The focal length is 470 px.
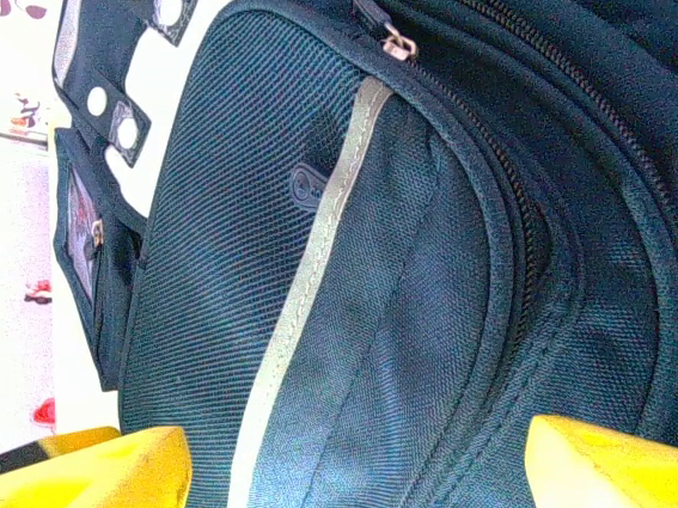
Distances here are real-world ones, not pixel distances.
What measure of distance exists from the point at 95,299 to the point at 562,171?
0.931 feet

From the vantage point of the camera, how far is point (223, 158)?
167 mm

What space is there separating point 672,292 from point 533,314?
31mm

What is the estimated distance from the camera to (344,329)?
0.140 m

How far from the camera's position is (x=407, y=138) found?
0.122 metres

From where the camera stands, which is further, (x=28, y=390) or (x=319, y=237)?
(x=28, y=390)

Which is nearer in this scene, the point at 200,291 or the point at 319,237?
the point at 319,237

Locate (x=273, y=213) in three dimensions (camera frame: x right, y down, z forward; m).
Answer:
(-0.022, -0.013, 0.154)

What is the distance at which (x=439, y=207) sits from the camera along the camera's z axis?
11.9 cm

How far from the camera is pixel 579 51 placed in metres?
0.119

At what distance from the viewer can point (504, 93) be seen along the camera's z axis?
129 millimetres

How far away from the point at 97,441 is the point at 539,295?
0.238 metres

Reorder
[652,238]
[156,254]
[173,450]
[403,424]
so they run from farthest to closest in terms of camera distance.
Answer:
[156,254]
[403,424]
[652,238]
[173,450]

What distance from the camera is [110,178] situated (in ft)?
0.806

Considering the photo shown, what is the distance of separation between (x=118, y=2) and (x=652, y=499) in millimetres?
286

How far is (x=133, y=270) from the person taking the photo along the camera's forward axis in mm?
253

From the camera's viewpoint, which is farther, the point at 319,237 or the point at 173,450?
the point at 319,237

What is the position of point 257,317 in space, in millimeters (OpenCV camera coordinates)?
(-28, 22, 162)

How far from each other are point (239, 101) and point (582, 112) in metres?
0.106

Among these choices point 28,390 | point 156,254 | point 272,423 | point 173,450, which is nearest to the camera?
point 173,450

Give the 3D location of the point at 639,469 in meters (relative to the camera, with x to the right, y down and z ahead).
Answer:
(0.045, 0.032, 0.068)

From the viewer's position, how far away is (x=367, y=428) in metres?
0.138

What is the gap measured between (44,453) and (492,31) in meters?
0.270
